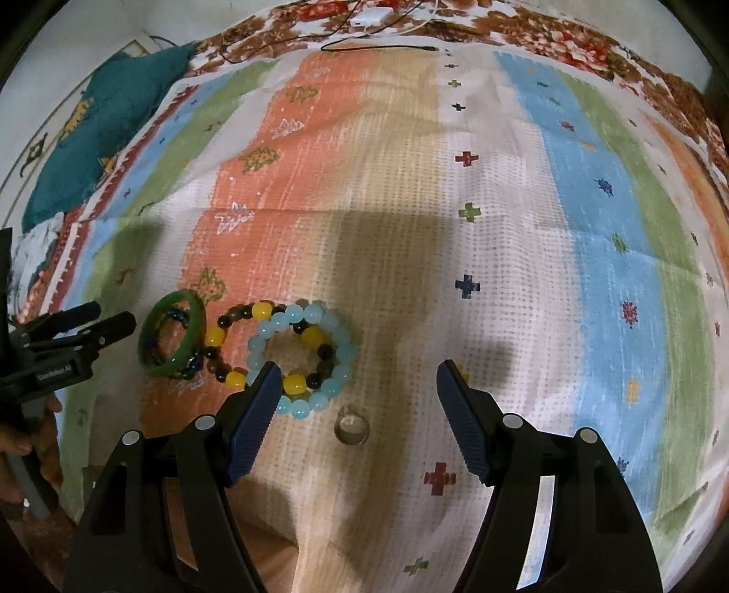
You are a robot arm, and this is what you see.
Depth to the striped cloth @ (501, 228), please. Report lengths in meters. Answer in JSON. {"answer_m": 0.174}
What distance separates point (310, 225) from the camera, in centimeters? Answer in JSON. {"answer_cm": 20.1}
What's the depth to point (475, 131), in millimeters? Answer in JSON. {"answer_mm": 217}
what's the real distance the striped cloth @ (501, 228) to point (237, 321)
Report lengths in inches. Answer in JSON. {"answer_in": 7.7}
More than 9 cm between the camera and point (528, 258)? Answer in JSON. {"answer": true}
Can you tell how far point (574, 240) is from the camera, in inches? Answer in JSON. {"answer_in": 6.3}
